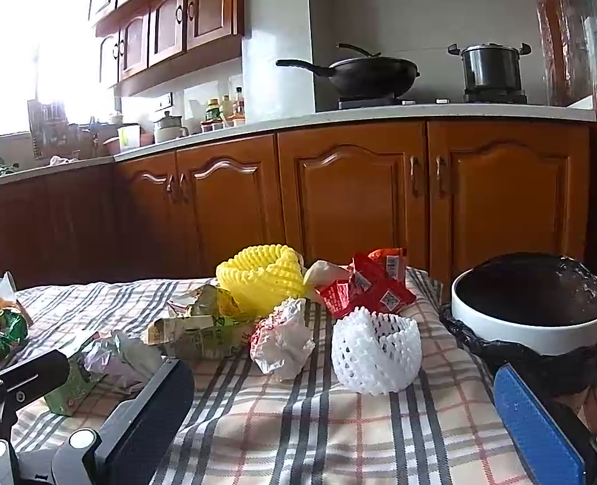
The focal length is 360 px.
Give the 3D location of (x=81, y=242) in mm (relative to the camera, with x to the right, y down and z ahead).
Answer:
(-949, -9, 1364)

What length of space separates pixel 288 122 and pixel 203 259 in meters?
0.617

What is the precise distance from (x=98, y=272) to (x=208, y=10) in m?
1.270

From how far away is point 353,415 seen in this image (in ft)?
0.780

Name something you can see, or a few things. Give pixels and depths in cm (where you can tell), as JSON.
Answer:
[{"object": "white-rimmed bin", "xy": [534, 319]}, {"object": "white foam net", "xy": [376, 351]}, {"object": "crumpled red-white wrapper", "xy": [282, 343], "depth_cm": 29.2}]

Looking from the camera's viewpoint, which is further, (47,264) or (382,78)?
(47,264)

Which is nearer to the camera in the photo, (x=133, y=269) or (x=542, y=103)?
(x=542, y=103)

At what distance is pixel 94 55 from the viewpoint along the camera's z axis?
5.882ft

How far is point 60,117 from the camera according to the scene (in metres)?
1.504

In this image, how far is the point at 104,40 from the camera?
1.742m

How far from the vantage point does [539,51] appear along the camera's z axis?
1.062 metres

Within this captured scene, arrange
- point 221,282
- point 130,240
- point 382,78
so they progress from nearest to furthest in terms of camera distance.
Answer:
1. point 221,282
2. point 382,78
3. point 130,240

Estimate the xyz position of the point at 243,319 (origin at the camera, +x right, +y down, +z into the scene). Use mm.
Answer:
(-58, 78, 364)

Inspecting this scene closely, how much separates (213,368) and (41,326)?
1.087 ft

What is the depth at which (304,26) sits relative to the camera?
124.3 centimetres

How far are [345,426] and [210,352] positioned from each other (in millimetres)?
170

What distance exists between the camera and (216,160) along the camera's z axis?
1214 mm

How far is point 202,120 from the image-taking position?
184.6 centimetres
